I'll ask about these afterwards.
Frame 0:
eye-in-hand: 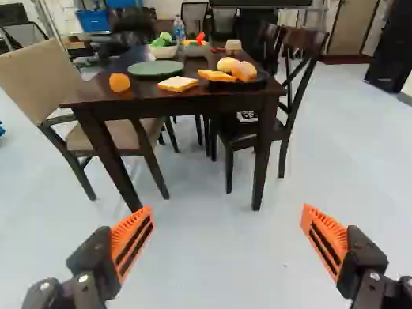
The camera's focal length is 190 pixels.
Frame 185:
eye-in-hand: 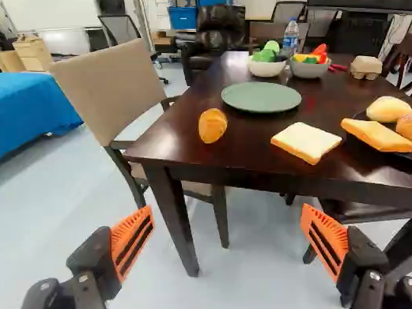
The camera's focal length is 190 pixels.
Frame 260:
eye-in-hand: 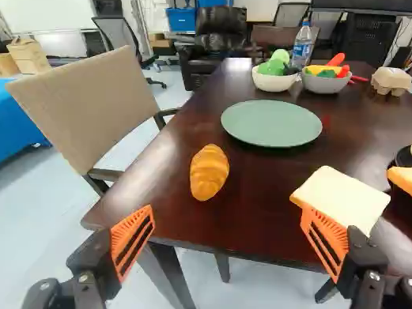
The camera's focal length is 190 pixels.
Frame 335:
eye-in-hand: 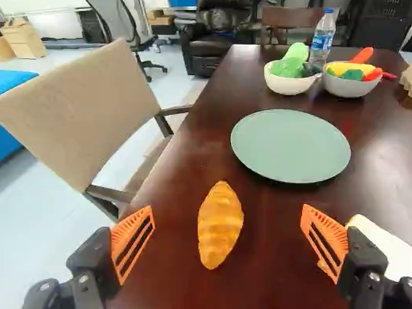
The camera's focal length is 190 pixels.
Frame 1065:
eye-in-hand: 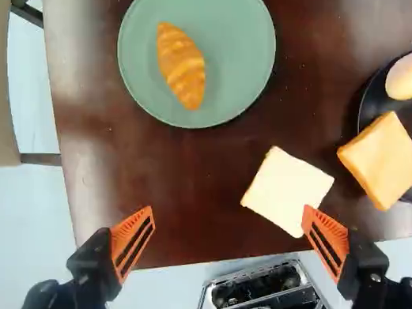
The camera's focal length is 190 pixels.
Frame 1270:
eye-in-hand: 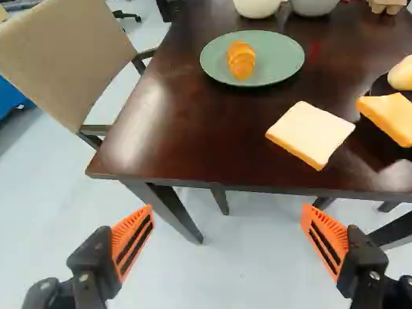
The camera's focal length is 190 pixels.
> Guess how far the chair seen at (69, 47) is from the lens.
2.1 feet from the camera.
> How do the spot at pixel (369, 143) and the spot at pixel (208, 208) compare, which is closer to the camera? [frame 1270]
The spot at pixel (369, 143) is closer.
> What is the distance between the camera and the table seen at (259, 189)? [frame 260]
The table seen at (259, 189) sits about 1.0 feet away.
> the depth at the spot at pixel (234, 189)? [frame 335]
About 1.1 feet from the camera.
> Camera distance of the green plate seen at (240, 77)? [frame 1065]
I'd estimate 1.0 feet.
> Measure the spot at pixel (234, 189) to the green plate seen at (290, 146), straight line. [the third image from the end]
Roughly 0.6 feet.
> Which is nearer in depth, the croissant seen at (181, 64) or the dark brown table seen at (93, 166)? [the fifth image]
Looks like the croissant.
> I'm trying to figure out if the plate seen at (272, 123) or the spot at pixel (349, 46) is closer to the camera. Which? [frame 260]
The nearer one is the plate seen at (272, 123).
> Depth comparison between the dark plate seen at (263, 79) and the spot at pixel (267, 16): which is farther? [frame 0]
The spot at pixel (267, 16) lies farther out.
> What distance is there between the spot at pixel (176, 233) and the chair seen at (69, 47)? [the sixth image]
Best guess: 2.8 feet.
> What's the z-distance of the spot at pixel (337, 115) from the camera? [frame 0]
About 6.9 feet.
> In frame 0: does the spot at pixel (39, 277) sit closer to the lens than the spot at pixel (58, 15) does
Yes.
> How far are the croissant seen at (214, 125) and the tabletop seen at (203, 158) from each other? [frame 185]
0.3 feet
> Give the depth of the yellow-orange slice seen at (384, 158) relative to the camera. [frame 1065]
I'd estimate 0.8 feet.
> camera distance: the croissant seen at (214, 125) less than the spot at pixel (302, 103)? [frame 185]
Yes.
